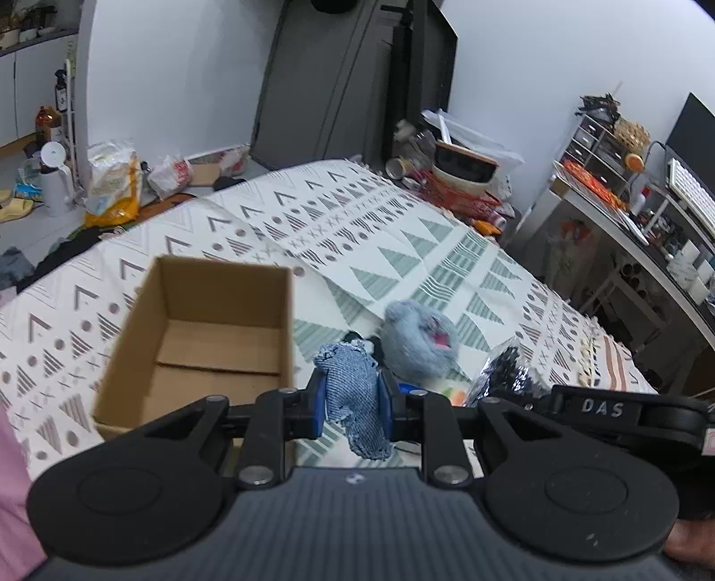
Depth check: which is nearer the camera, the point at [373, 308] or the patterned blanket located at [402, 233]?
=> the point at [373, 308]
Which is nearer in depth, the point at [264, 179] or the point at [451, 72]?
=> the point at [264, 179]
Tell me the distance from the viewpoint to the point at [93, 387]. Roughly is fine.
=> about 261 mm
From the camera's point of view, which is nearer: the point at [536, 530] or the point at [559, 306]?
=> the point at [536, 530]
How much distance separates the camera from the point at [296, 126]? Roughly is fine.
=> about 1401 mm
